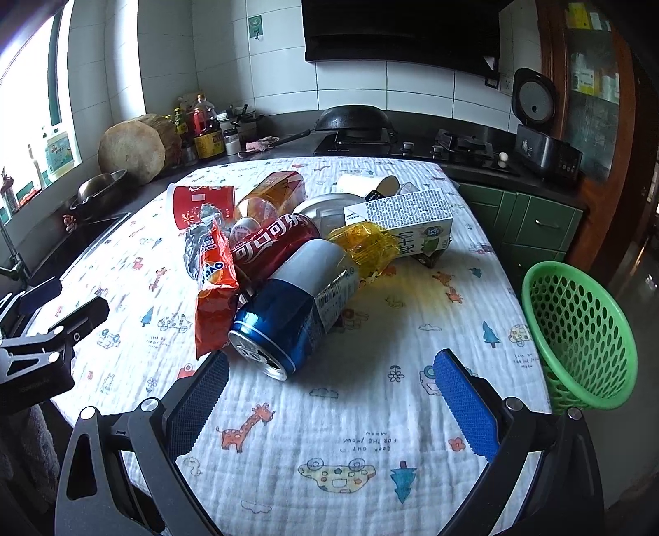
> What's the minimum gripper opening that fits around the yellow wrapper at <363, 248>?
Around 50 mm.
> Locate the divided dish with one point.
Not in frame.
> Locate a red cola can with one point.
<272, 248>
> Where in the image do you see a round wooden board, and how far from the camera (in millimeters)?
<132, 153>, 667 mm
